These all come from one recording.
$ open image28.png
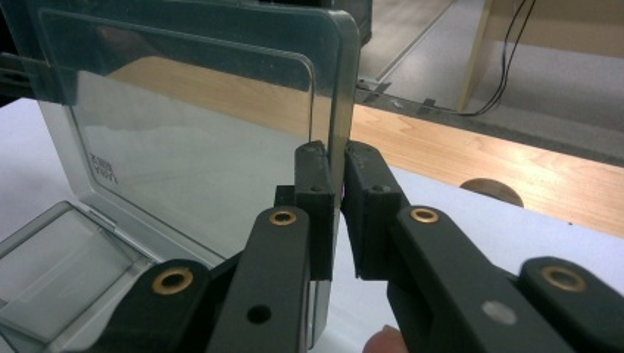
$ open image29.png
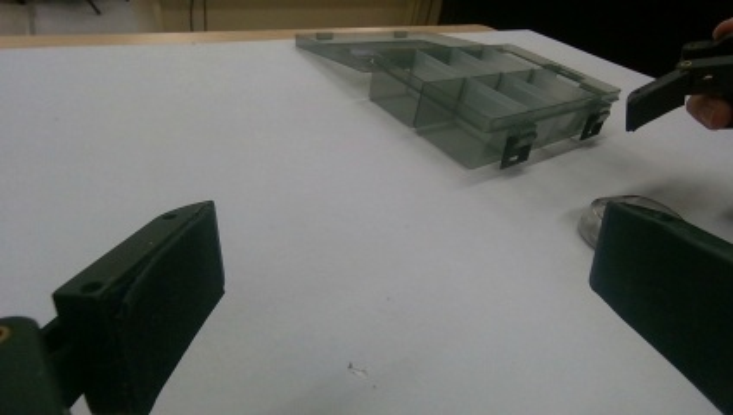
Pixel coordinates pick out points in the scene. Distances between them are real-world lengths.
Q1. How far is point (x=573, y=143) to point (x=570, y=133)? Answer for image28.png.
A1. ~6.4 cm

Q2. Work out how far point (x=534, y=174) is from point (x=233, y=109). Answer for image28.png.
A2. ~26.8 cm

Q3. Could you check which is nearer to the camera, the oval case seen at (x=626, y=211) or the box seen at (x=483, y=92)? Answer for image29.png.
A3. the oval case

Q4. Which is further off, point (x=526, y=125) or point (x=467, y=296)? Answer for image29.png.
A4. point (x=526, y=125)

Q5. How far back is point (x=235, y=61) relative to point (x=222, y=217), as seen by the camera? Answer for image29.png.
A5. ~16.3 cm

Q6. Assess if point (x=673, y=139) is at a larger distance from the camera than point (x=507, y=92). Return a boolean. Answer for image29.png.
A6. true

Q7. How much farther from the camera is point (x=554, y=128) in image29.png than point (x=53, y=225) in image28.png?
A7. 9.1 cm

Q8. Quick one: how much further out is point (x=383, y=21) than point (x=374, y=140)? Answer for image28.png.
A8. ~198.4 cm

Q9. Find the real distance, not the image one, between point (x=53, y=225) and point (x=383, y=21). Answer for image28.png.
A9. ~249.4 cm

